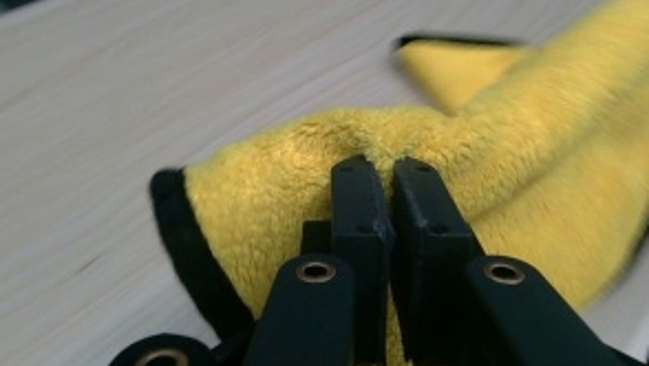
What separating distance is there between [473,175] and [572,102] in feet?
0.178

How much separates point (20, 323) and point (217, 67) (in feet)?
0.620

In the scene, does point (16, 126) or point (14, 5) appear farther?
point (14, 5)

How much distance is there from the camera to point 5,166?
0.868 ft

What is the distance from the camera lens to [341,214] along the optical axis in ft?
0.278

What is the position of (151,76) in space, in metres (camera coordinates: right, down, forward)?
(-0.115, -0.071, 0.317)

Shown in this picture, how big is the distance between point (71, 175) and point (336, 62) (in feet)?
0.577

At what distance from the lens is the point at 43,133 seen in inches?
11.10

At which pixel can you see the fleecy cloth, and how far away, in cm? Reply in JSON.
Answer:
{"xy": [533, 140], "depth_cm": 14.9}

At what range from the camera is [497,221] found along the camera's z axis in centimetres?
14.9

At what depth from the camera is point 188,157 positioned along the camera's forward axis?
267mm

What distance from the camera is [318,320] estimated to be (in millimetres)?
61

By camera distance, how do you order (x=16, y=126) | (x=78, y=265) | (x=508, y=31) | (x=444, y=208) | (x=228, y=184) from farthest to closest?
(x=508, y=31) > (x=16, y=126) > (x=78, y=265) > (x=228, y=184) > (x=444, y=208)

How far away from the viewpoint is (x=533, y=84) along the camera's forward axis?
0.167 m

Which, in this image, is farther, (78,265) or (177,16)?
(177,16)

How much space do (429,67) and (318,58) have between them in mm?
77

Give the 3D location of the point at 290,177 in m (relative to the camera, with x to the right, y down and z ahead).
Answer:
(-0.008, -0.002, 0.121)

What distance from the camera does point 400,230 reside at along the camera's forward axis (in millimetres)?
90
